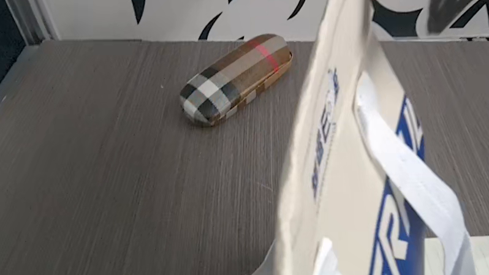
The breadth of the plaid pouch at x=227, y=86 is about 6.0 centimeters.
